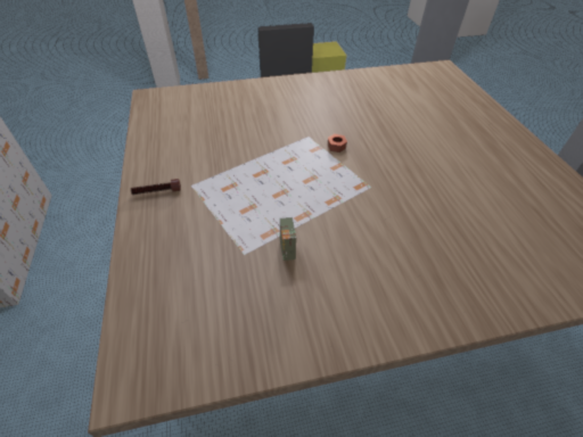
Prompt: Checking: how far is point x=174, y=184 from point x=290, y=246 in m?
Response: 0.277 meters

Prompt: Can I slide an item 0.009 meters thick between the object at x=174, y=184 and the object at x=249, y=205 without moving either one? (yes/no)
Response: Yes

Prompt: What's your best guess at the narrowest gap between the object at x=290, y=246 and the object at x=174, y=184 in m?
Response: 0.230 meters

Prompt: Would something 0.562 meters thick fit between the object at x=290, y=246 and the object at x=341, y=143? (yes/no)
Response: No

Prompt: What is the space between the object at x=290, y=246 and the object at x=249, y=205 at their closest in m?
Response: 0.008 meters

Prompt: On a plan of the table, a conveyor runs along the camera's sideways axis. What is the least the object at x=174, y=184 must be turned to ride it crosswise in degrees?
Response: 76 degrees

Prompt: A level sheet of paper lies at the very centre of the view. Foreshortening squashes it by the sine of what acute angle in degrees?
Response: 48 degrees

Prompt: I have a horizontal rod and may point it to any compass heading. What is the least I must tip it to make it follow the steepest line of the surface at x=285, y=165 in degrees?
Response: 0 degrees

